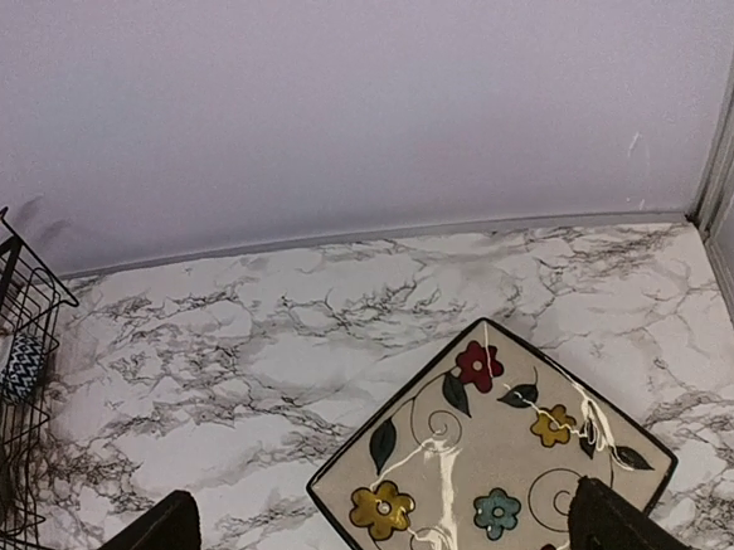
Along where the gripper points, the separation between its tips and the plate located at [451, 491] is 0.146 m.
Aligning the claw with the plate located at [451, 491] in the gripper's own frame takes 0.056 m to the right and 0.174 m down.
